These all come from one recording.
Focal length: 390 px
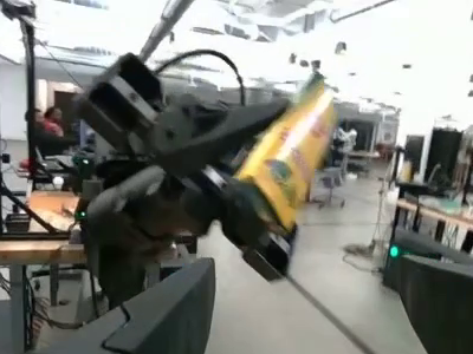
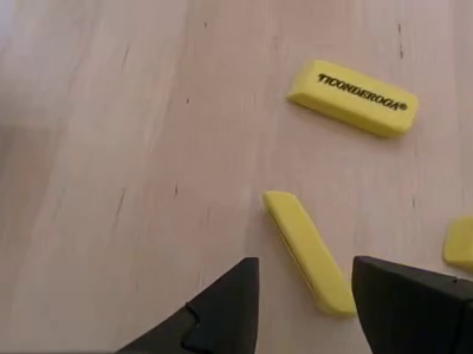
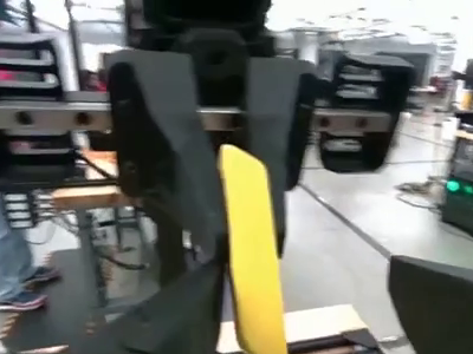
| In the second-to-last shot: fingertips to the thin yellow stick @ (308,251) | 0.04 m |
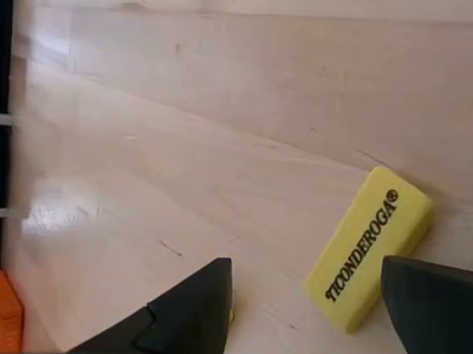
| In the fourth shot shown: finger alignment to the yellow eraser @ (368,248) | 0.02 m to the right; 0.00 m up |
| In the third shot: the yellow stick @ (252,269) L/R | left |
